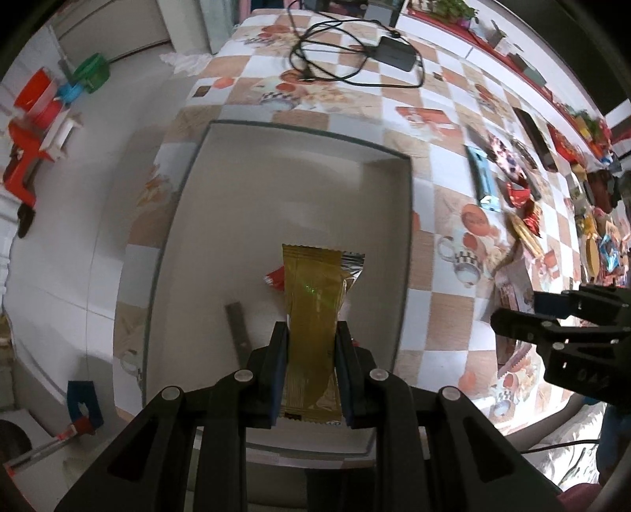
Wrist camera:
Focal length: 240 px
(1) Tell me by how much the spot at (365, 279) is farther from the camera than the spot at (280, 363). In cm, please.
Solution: I'd say 13.3 cm.
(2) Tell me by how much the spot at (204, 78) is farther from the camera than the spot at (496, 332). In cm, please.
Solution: I'd say 11.6 cm.
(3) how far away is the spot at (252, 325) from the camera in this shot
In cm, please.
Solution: Close to 20.6 cm.
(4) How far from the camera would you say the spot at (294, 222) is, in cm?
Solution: Looks like 22.4 cm.
